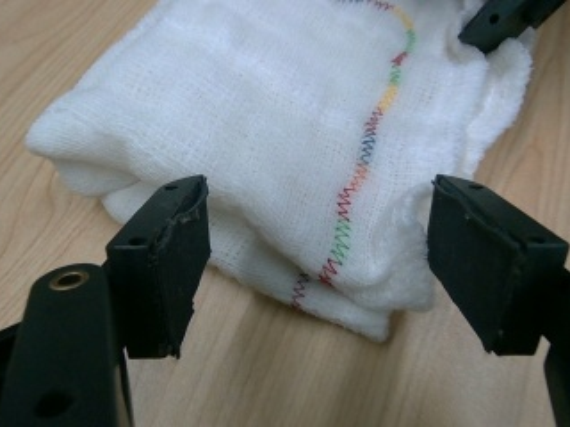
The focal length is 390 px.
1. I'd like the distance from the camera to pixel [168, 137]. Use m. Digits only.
0.113
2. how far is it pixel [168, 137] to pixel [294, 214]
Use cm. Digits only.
4.3
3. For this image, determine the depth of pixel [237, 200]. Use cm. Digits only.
11.2
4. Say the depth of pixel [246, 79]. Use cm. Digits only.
12.6
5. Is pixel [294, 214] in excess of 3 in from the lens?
Yep
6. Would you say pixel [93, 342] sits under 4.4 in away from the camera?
Yep
